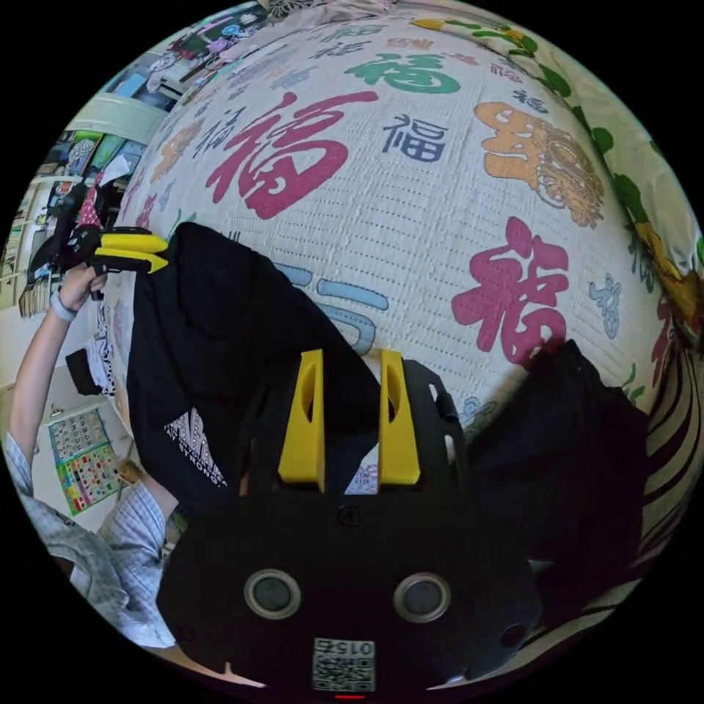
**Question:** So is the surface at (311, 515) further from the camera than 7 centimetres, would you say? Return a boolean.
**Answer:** False

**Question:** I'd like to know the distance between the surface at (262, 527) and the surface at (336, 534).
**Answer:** 1.9 centimetres

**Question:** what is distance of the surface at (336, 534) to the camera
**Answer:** 4.0 centimetres

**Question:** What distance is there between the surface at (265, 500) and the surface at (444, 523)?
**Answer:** 4.9 centimetres

